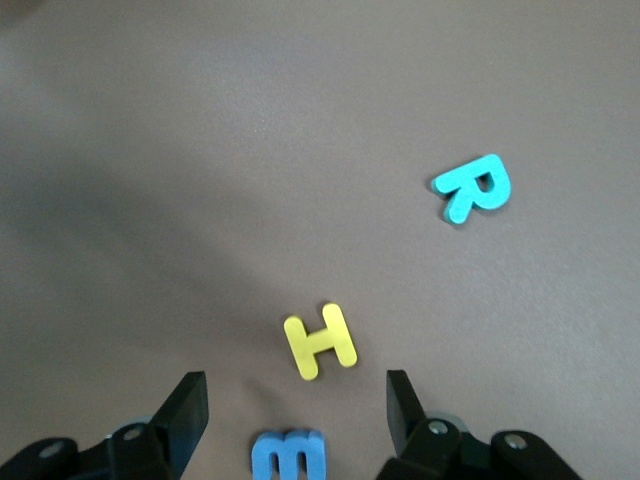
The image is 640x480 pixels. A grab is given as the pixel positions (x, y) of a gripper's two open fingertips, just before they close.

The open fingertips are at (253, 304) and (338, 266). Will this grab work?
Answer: No

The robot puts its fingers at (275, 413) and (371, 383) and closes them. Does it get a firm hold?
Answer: No

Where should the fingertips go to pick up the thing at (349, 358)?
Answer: [[272, 354], [369, 322]]

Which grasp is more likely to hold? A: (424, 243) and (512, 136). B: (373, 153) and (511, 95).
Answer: A

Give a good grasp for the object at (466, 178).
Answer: [[451, 148], [489, 233]]

